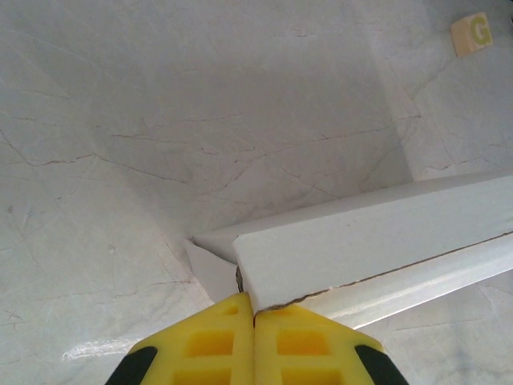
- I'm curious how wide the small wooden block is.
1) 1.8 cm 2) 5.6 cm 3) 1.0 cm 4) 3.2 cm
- 4) 3.2 cm
